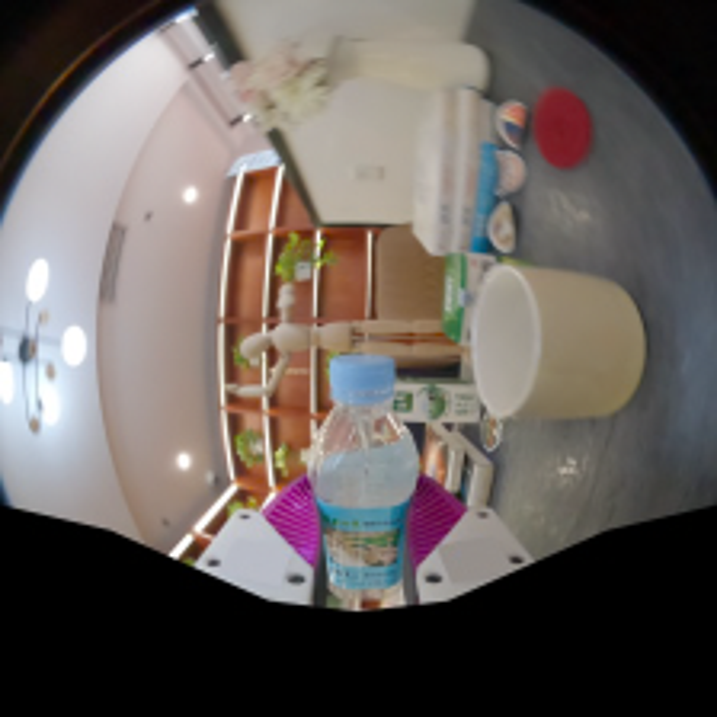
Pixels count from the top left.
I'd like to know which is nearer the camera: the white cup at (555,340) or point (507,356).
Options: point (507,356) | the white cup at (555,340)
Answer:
the white cup at (555,340)
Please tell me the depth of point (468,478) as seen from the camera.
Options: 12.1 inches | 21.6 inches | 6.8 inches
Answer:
12.1 inches
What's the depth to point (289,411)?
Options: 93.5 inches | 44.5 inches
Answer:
93.5 inches
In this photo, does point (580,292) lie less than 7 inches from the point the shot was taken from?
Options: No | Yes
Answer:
Yes
